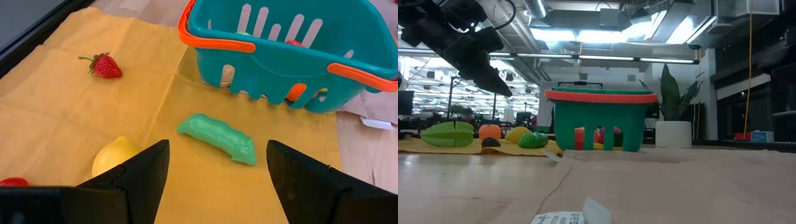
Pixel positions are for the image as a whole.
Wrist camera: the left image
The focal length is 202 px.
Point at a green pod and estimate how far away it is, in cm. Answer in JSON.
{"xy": [218, 137], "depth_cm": 21.1}
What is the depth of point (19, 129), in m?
0.231
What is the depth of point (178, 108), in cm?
25.3
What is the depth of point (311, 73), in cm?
18.8
